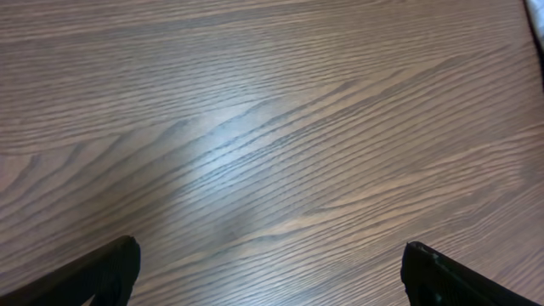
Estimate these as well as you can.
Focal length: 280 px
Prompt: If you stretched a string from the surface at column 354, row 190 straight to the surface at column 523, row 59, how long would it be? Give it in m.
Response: about 0.337 meters

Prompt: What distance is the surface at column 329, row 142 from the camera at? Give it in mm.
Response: about 293 millimeters

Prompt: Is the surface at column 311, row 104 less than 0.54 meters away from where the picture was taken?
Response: yes

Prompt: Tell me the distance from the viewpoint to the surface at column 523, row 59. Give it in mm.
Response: about 393 millimeters

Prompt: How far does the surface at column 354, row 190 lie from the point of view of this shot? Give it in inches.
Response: about 11.8 inches

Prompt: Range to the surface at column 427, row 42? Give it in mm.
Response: about 343 millimeters

